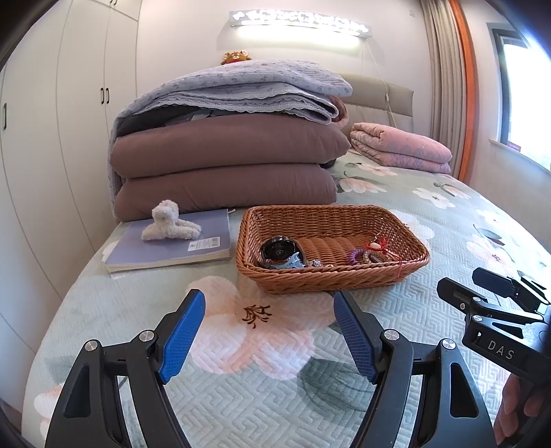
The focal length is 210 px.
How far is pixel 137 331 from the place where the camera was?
0.230m

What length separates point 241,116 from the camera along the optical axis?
1.580 feet

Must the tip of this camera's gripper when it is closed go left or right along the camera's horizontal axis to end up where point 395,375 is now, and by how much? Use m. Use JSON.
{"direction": "right", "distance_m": 0.043}

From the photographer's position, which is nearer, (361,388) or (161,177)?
(361,388)

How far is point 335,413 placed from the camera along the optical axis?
149 mm

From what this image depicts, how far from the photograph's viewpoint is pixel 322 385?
180 millimetres

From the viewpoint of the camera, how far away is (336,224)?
40.2cm

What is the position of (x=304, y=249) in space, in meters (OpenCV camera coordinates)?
(0.056, 0.024, 0.358)

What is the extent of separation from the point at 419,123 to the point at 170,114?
86.77 inches

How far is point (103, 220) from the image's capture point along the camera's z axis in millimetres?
1069

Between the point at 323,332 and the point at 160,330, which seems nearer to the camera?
the point at 160,330

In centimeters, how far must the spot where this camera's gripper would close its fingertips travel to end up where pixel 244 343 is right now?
13.9

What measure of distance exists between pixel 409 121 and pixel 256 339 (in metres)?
2.023

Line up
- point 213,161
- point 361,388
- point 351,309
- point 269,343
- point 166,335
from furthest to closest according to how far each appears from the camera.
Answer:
point 213,161 > point 269,343 > point 361,388 > point 351,309 > point 166,335

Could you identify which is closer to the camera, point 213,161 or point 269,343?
point 269,343

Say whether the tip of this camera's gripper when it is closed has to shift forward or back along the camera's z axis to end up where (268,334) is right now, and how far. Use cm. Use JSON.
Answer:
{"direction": "forward", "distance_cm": 11.0}

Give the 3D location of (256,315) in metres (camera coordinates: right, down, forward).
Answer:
(-0.020, 0.105, 0.266)

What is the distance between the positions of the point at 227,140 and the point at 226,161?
0.053 m

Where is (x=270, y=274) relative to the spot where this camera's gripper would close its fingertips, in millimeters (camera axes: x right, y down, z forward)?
(-1, 10, 110)

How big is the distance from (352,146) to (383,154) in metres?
0.446

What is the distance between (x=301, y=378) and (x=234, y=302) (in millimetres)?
140

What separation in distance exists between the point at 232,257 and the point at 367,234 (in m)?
0.272

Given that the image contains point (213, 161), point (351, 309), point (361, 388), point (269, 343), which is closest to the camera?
point (351, 309)

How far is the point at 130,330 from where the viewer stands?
228 millimetres

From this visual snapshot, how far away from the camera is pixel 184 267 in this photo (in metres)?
0.346

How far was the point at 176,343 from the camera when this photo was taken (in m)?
0.076

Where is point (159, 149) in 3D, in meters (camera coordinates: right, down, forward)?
(-0.267, -0.206, 0.426)
